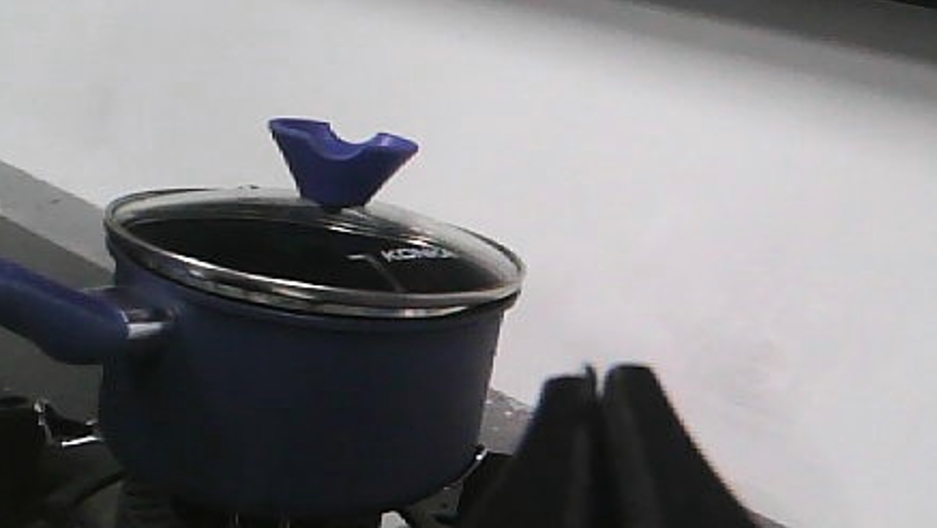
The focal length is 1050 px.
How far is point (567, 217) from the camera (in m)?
0.690
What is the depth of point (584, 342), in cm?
68.6
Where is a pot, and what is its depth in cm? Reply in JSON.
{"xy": [290, 344], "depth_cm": 36.9}
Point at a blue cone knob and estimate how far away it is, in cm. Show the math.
Position in the image: (337, 172)
Edge pixels: (330, 207), (342, 140)
Size in the image = √((342 − 330)² + (207 − 140)²) = 68 px
Real size ≈ 2.8 cm
Depth = focal length × real size / size in the image = 1050 × 2.8 / 68 = 43.2 cm
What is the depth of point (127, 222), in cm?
38.9
